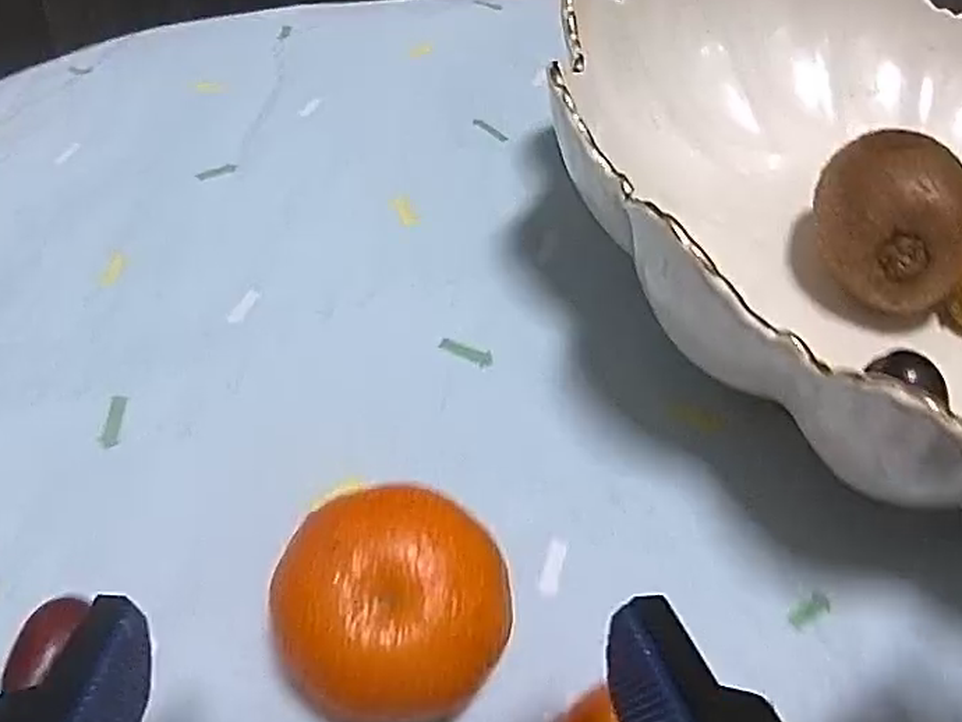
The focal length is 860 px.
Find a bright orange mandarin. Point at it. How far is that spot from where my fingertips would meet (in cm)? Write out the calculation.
Where the fingertips would meet: at (377, 611), depth ≈ 13.1 cm
Bright orange mandarin: at (391, 595), depth ≈ 15.2 cm
Forward = object depth - fingertip depth = 15.2 - 13.1 = 2.1 cm
Right of the fingertips ≈ 0.2 cm
Down from the fingertips ≈ 0.3 cm
Distance = sqrt(forward^2 + right^2 + down^2) = sqrt(2.1^2 + 0.2^2 + 0.3^2) = 2.1 cm
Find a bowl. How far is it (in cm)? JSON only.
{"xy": [701, 92], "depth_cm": 29.3}
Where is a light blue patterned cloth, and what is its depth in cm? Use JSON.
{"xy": [96, 325], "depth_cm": 24.6}
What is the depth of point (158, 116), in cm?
32.5
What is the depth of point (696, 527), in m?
0.201
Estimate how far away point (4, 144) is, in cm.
31.3
